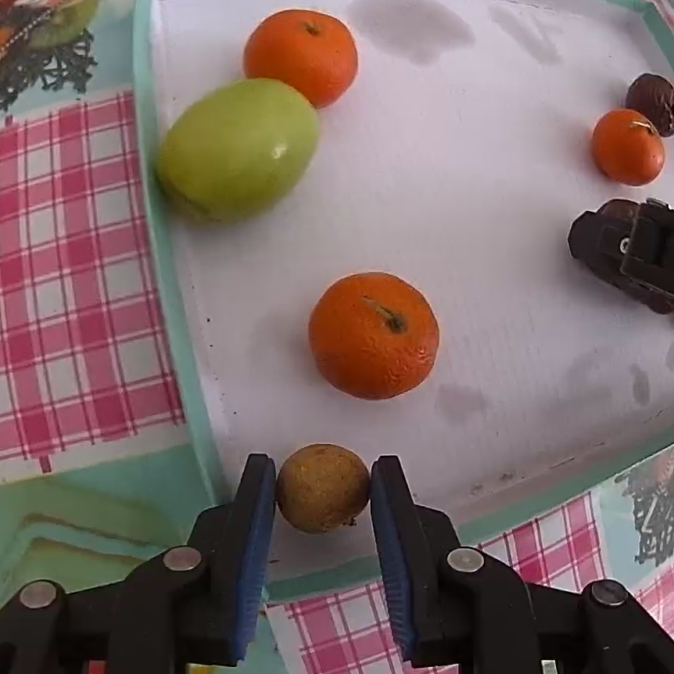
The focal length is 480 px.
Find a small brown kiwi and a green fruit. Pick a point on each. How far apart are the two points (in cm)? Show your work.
Small brown kiwi: pixel (324, 481), depth ≈ 11.7 cm
Green fruit: pixel (237, 152), depth ≈ 11.7 cm
Difference across the image ≈ 8.7 cm
Depth difference = 11.7 − 11.7 = 0.0 cm
Straight-line distance = √(difference across the image² + depth difference²) = √(8.7² + 0.0²) = 8.7 cm
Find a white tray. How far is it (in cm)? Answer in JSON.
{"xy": [449, 173], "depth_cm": 16.6}
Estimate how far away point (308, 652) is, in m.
0.133
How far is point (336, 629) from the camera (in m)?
0.136
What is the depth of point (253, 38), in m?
0.135
